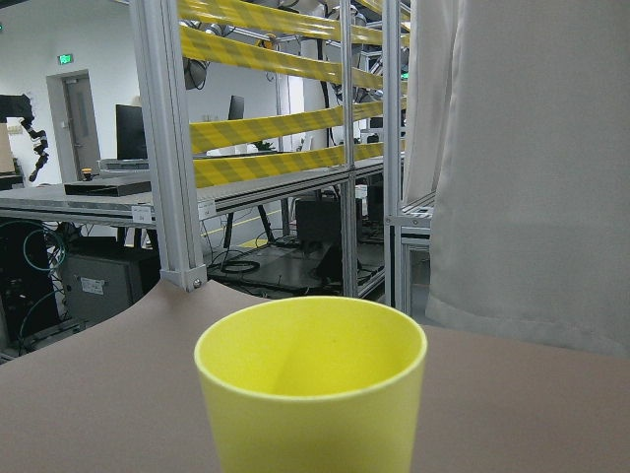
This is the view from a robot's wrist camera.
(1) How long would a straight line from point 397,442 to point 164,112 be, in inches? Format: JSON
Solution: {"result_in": 14.2}
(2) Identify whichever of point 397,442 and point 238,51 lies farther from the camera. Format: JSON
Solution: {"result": "point 238,51"}
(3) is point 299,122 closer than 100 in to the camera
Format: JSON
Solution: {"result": true}
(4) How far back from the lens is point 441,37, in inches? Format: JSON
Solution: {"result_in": 44.0}
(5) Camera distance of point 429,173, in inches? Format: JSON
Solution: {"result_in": 46.8}
